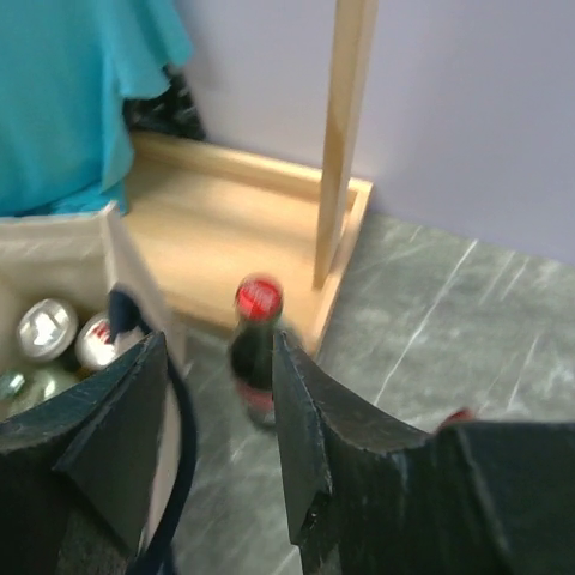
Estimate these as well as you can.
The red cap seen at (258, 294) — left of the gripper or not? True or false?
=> False
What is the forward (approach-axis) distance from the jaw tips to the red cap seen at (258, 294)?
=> Around 0.090 metres forward.
